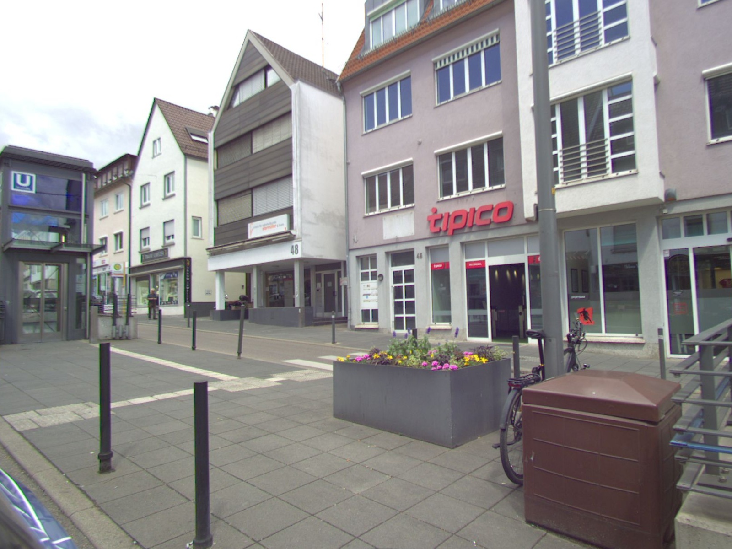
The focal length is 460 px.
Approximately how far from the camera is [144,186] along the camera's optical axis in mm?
30932

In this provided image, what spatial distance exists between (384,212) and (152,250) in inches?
776

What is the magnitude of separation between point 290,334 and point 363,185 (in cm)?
593

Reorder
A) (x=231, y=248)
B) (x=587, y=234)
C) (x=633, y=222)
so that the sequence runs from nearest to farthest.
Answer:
(x=633, y=222), (x=587, y=234), (x=231, y=248)

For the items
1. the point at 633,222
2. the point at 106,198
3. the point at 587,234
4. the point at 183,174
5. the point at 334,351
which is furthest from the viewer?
the point at 106,198

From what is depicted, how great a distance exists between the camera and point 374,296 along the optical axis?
16.5 meters

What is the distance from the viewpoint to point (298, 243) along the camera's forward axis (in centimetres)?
1928

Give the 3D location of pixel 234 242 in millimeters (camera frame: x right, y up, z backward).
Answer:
(-6503, 1546, -22961)

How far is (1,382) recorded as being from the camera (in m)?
7.42

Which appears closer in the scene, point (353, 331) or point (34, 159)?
point (34, 159)

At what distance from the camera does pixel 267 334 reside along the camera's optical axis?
16.7 m

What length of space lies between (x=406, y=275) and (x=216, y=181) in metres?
13.6

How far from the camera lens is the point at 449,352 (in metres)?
11.5

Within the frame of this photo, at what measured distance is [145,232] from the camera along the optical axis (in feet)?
101

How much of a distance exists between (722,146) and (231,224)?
66.7ft

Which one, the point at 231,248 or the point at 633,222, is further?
the point at 231,248

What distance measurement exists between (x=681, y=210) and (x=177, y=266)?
81.7 feet

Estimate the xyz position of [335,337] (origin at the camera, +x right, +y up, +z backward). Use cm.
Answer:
(-101, -206, -1533)

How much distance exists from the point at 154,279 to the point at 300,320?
50.3 feet

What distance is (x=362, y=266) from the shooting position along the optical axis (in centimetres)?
1723

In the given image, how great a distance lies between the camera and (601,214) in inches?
435

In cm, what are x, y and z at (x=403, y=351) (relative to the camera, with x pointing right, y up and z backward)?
(99, -194, -1181)

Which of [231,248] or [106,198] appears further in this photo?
[106,198]
